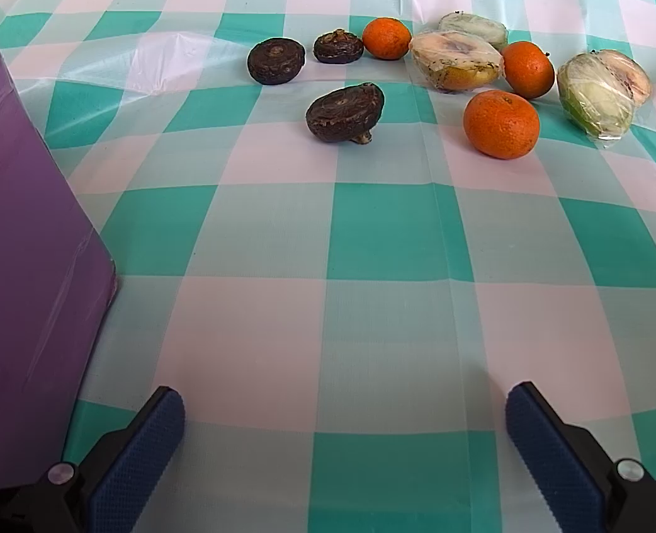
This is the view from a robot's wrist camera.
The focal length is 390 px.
Tell me the distance between the camera and the spot at (347, 129).
Approx. 18 centimeters
Tell me the distance between the camera and the spot at (284, 449).
Approx. 10 centimeters
Tell me the distance between the camera and the spot at (609, 106).
Approx. 19 centimeters
Tell me the distance between the camera and the spot at (466, 297).
Approx. 14 centimeters
Tell me the distance between the camera and the spot at (477, 531).
Approx. 8 centimeters
Tell me the distance between the camera and the spot at (53, 426).
Approx. 10 centimeters
the depth at the spot at (173, 170)?
Approx. 19 centimeters
